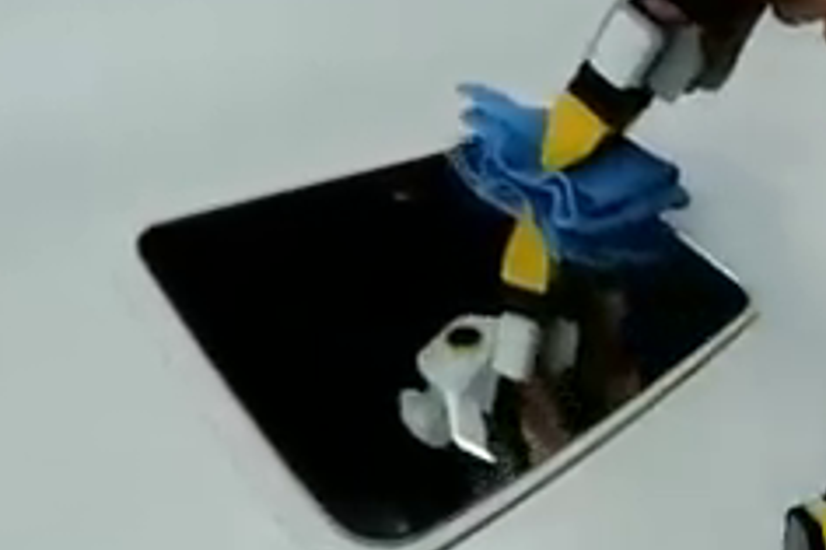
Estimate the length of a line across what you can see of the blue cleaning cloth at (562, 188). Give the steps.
Actual span ≈ 11.8 cm
Endpoints: (455, 147), (667, 229)
Apparent span = √((667 - 455)² + (229 - 147)²) = 227 px
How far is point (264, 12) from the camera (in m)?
0.530
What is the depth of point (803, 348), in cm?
30.2
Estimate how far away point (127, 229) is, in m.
0.301
